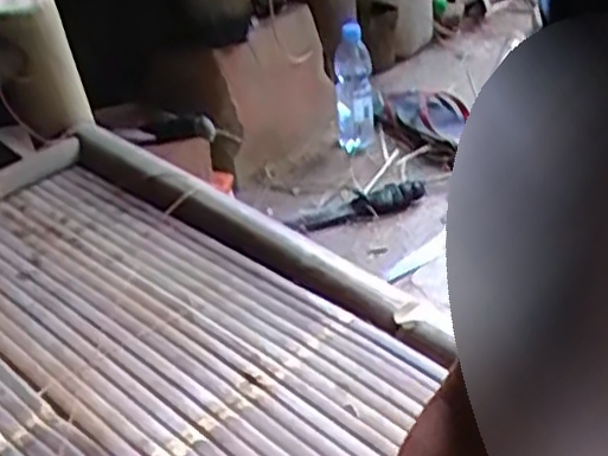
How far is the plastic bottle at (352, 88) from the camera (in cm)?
162.3
